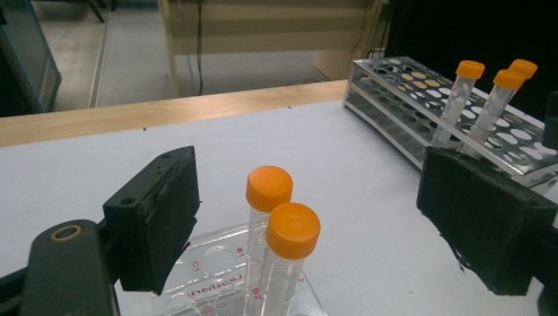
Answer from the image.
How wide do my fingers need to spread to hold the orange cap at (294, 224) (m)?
0.020

